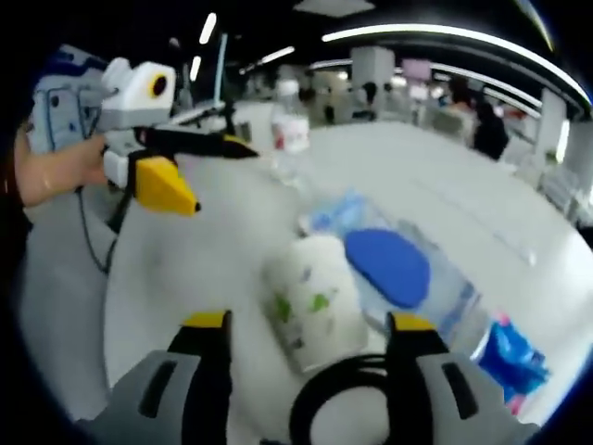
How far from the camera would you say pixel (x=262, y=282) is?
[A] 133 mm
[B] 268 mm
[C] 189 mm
C
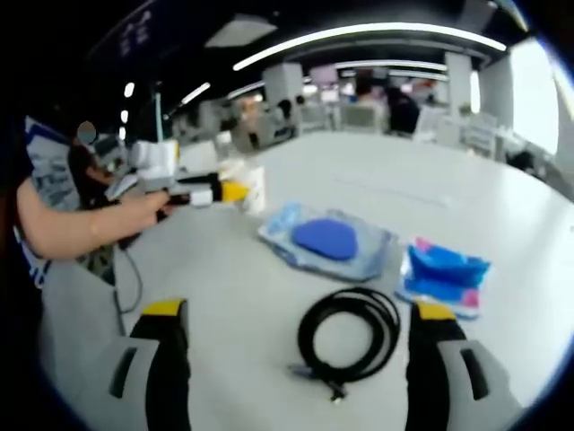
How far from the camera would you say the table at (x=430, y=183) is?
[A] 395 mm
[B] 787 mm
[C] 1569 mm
A
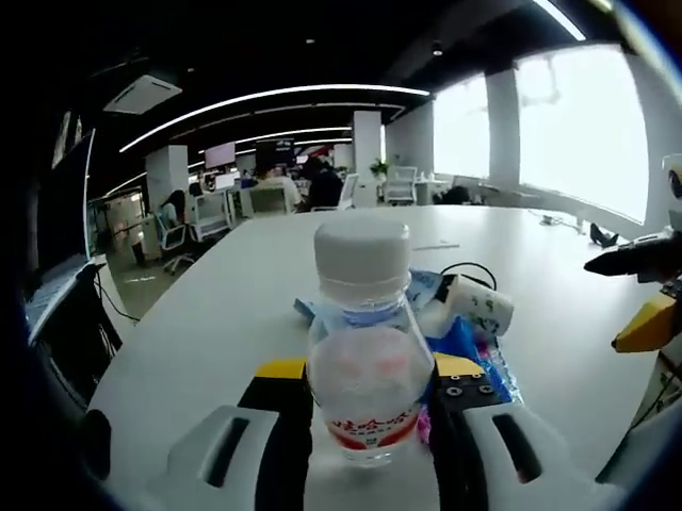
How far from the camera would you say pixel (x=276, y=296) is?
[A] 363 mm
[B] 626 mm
A
